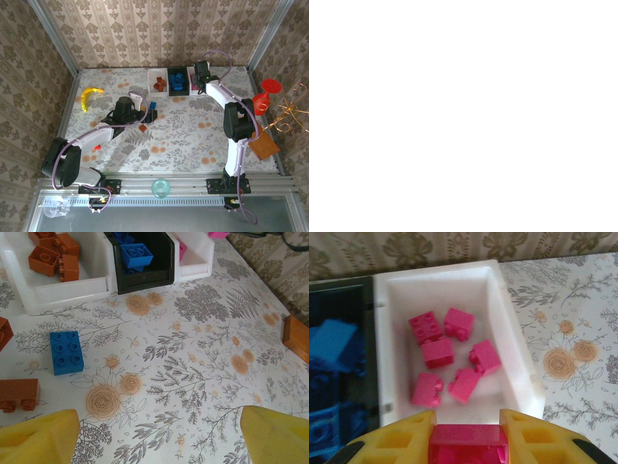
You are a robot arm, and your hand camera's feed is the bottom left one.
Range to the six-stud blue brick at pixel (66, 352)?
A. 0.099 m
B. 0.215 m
B. 0.215 m
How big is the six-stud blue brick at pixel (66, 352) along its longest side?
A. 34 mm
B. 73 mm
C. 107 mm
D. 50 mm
D. 50 mm
